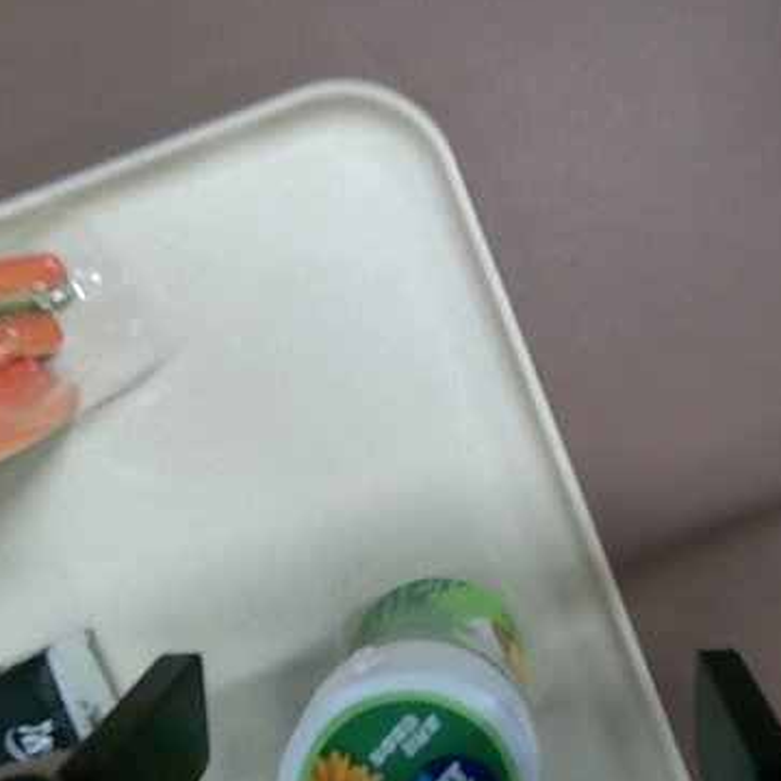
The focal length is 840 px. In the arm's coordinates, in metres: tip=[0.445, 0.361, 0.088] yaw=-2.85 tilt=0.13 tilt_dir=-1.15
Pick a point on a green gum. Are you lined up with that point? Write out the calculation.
Green gum: at (413, 756)
Spot straight below the gripper: (486, 548)
Error right in the picture: about -0.010 m
Error up in the picture: about -0.024 m
Picture right, in the arm's axes = (cos(yaw), sin(yaw)) = (cos(-2.85), sin(-2.85)) = (-0.958, -0.287)
Picture up, in the arm's axes = (-sin(yaw), cos(yaw)) = (0.287, -0.958)
Move = error right * picture right + error up * picture up = -0.010 * (-0.958, -0.287) + (-0.024) * (0.287, -0.958) = (0.003, 0.026) m
Target = tip + move = (0.445, 0.361) + (0.003, 0.026) = (0.448, 0.387) m
Length of the move = sqrt(0.003^2 + 0.026^2) = 0.026 m
Lined up (within 0.02 m)? 0.026 >= 0.02, so no
